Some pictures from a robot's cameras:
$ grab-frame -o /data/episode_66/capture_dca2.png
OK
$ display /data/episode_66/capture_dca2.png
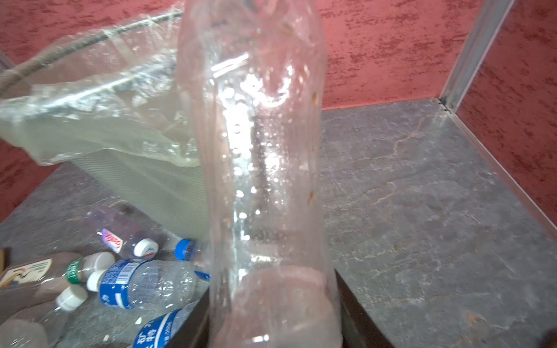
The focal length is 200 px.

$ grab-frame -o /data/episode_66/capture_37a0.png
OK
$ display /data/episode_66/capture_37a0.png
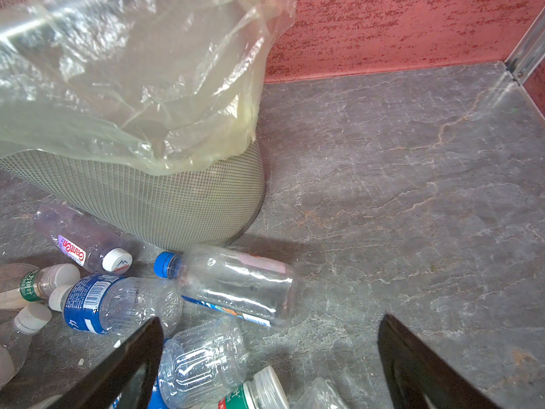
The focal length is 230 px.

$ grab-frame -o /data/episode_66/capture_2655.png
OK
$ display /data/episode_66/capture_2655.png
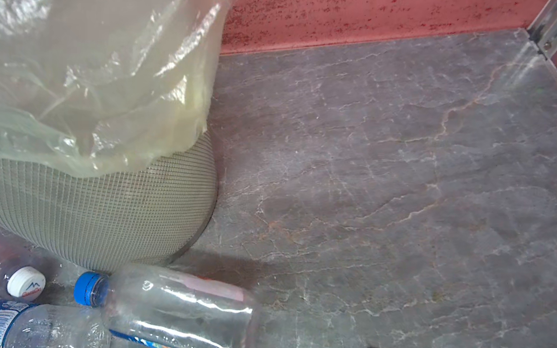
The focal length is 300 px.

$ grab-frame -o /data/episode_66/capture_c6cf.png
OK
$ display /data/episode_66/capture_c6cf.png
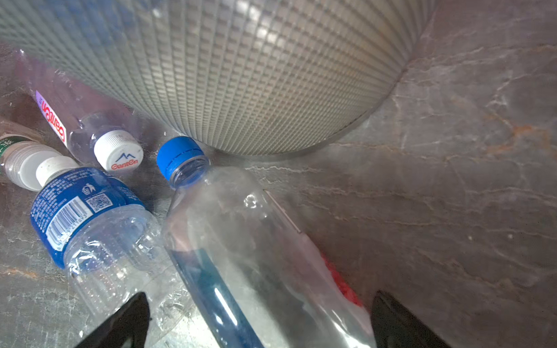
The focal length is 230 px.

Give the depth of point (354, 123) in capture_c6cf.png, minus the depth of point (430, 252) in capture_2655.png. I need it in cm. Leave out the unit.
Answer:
-16.9
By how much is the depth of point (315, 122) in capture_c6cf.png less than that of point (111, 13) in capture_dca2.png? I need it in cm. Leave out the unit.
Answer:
31.5
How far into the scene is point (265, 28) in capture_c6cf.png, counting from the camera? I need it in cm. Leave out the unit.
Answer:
7.0
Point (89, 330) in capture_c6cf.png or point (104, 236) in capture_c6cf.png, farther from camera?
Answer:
point (89, 330) in capture_c6cf.png
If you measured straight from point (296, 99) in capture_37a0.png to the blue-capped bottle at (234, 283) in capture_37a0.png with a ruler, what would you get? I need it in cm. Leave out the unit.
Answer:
35.8
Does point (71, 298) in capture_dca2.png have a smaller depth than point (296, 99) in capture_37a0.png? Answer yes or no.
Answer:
Yes.
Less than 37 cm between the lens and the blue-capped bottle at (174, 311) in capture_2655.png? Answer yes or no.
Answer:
Yes.
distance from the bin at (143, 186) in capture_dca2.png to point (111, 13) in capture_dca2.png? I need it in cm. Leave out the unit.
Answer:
47.1
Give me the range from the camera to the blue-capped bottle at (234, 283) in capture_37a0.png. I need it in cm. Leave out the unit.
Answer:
25.4
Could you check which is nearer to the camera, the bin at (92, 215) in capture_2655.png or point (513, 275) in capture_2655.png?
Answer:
bin at (92, 215) in capture_2655.png
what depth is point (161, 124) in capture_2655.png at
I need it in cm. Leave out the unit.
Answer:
14.0
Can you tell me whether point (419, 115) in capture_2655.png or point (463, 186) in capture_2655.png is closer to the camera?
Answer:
point (463, 186) in capture_2655.png
